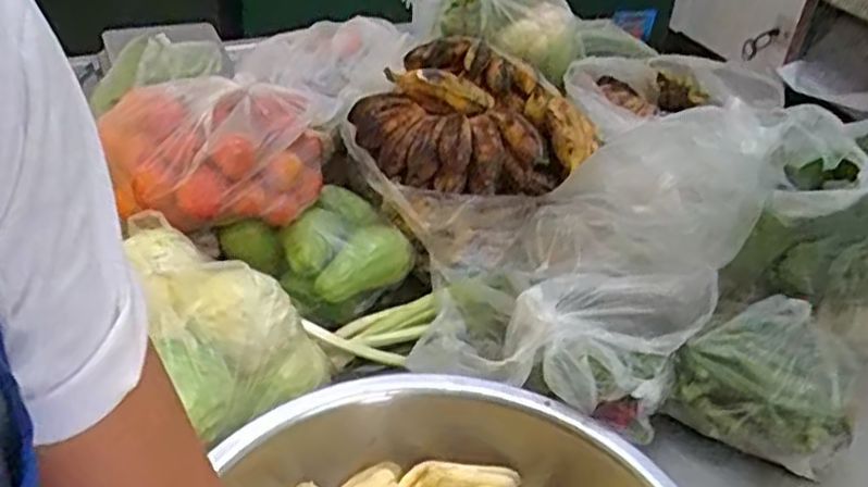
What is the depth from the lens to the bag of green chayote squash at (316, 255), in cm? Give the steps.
Opposite edges: (234, 223), (357, 317)
Physical size across the view ≈ 18.6 cm
Size in the image = √((357 − 234)² + (317 − 223)²) = 155 px
Focal length ≈ 770 px
Distance = focal length × physical size ÷ size in the image = 770 × 18.6 ÷ 155 = 92.4 cm
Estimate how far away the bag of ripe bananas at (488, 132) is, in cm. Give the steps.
Opposite edges: (407, 52), (556, 187)
Physical size across the view ≈ 24.3 cm
Size in the image = √((556 − 407)² + (187 − 52)²) = 201 px
Distance = focal length × physical size ÷ size in the image = 770 × 24.3 ÷ 201 = 93.1 cm
